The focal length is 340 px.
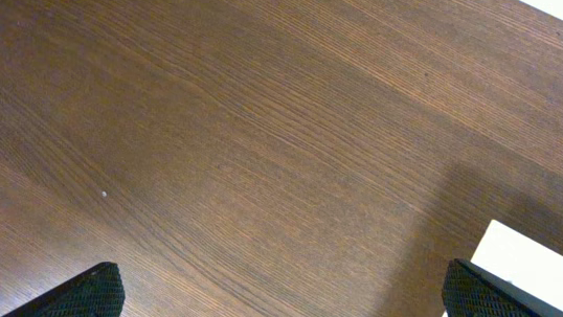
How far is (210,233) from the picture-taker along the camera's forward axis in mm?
353

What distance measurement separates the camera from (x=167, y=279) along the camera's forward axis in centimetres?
35.1

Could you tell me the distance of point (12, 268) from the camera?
0.365 m

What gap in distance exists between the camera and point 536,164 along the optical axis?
33.6 cm

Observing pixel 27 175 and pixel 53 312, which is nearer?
pixel 53 312

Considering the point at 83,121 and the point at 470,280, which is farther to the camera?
the point at 83,121

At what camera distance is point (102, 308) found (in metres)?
0.086

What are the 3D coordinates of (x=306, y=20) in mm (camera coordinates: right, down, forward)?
(27, -151, 372)

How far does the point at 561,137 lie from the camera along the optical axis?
33.6 centimetres

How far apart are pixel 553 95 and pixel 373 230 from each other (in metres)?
0.232

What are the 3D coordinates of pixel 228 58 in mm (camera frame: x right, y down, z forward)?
(-58, -110, 374)

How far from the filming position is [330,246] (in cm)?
34.3

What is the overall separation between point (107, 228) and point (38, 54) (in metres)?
0.218

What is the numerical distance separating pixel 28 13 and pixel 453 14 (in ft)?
1.585

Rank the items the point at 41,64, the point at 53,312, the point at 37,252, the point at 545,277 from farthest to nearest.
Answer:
the point at 41,64, the point at 37,252, the point at 545,277, the point at 53,312

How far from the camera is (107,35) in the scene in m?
0.388

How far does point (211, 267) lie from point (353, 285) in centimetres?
14.4

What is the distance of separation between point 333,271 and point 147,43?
0.320 meters

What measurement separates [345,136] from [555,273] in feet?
0.717

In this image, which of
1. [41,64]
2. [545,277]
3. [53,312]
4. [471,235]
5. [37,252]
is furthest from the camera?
[41,64]

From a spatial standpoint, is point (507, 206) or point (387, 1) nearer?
point (507, 206)

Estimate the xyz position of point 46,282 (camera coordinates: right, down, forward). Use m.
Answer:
(-0.249, 0.132, 0.360)

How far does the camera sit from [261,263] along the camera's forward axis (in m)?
0.346
